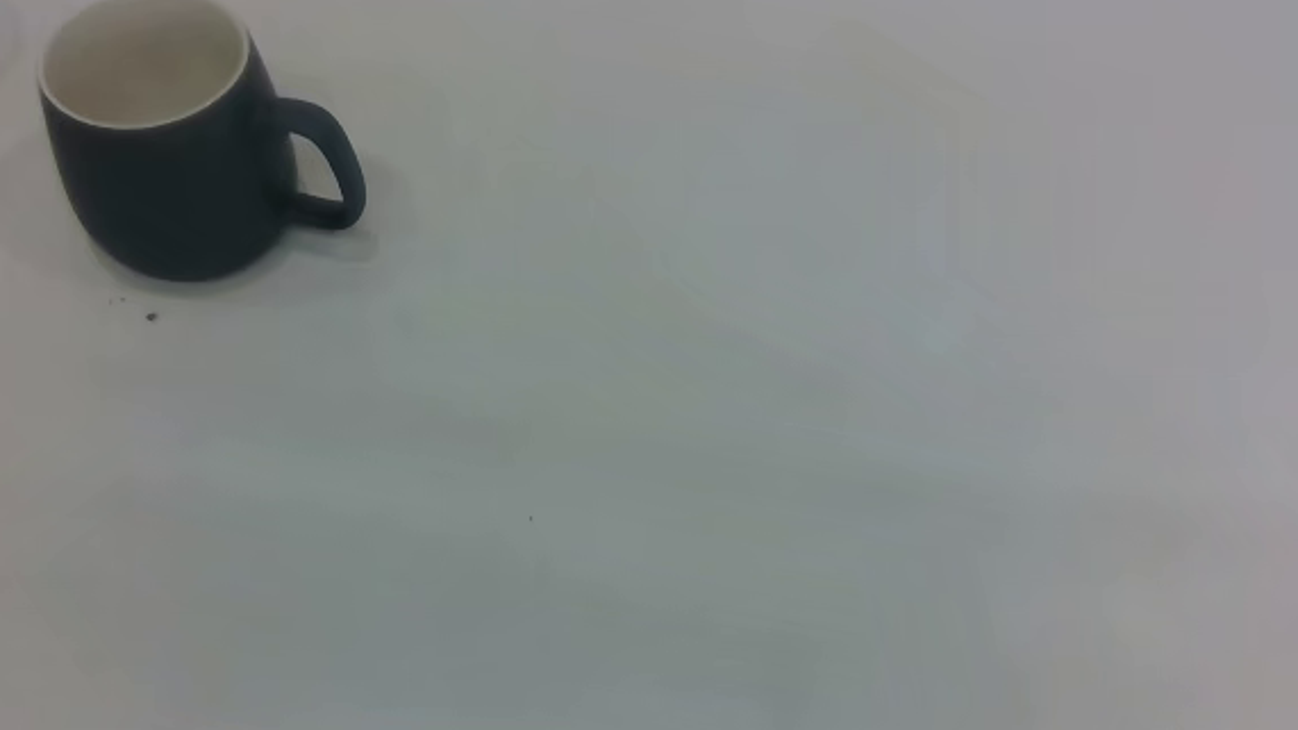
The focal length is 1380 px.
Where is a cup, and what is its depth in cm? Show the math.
Pixel: (169, 126)
Opposite edges: (62, 177), (274, 94)
Apparent size = √((274 - 62)² + (177 - 94)²) = 228 px
Actual size ≈ 9.0 cm
Depth = focal length × actual size / apparent size = 1380 × 9.0 / 228 = 54.5 cm
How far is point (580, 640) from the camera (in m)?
0.504
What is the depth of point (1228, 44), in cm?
64.4
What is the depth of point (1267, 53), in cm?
64.1
